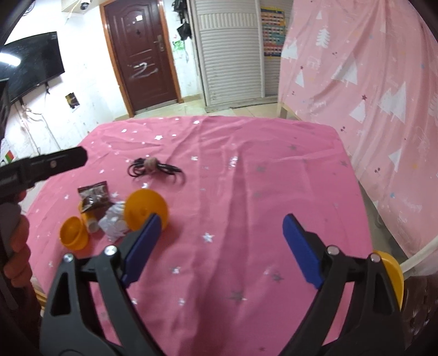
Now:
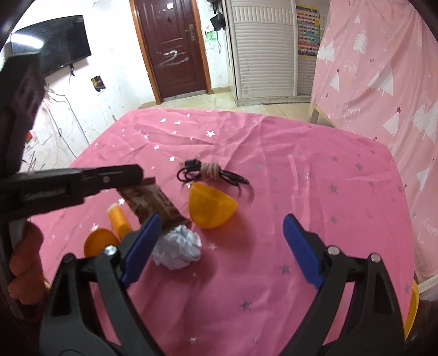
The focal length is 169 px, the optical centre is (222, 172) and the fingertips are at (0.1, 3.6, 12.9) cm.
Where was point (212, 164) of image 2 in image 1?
[150, 159]
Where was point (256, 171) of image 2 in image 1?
[190, 162]
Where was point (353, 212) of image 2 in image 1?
[282, 188]
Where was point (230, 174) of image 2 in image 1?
[167, 165]
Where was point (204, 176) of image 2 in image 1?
[148, 170]
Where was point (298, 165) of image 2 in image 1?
[228, 153]
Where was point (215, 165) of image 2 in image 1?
[154, 160]
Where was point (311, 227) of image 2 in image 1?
[233, 203]
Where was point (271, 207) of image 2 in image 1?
[199, 189]
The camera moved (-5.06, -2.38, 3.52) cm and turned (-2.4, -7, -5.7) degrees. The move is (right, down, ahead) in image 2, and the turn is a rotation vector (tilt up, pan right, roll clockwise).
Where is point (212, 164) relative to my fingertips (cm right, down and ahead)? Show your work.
In image 1: (150, 159)
Lens distortion: too large to triangulate
Depth by eye ≈ 16.8 cm
Right of the camera = (x − centre x) × depth / focal length = (212 − 222) × 16.8 / 169 = -1.0 cm
Down from the camera = (y − centre y) × depth / focal length = (164 − 172) × 16.8 / 169 = -0.8 cm
From the fingertips = (right, down, depth) − fingertips = (-1.0, -0.8, 16.8) − (0.1, 3.6, 12.9) = (-1.1, -4.4, 3.9) cm
Would the fingertips close on that exact spot? no
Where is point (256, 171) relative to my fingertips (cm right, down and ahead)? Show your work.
In image 1: (190, 162)
Lens distortion: small
Corrected for the turn = (190, 162) rotated by (2.4, 7, 5.7) degrees = (212, 153)
Disparity in x = 212 − 256 = -44 px
Pixels from centre = 212 − 222 = -10 px
Depth = (focal length × move right − pixels from centre × move ahead) / disparity = (169 × (-5.06) − (-10) × 3.52) / (-44) = (-855.14 − (-35.2)) / (-44) = -819.94 / (-44) = 18.6 cm
Right of the camera = (x − centre x) × depth / focal length = (256 − 222) × 18.6 / 169 = 3.7 cm
Down from the camera = (y − centre y) × depth / focal length = (171 − 172) × 18.6 / 169 = -0.1 cm
From the fingertips = (right, down, depth) − fingertips = (3.7, -0.1, 18.6) − (0.1, 3.6, 12.9) = (3.6, -3.7, 5.7) cm
Would the fingertips close on that exact spot? no
